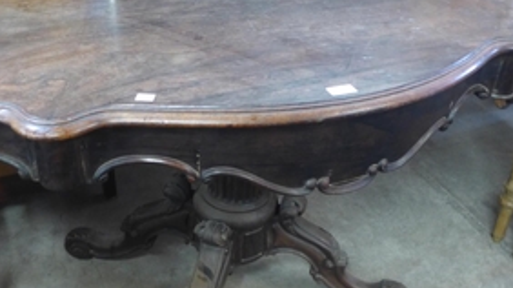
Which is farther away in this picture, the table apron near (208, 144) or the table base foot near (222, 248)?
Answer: table base foot
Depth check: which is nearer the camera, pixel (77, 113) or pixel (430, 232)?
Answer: pixel (77, 113)
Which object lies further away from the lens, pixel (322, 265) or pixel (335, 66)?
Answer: pixel (322, 265)
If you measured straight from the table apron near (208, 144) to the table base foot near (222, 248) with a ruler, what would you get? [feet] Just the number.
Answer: 1.9
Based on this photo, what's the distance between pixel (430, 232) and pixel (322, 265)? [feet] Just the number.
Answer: 1.6
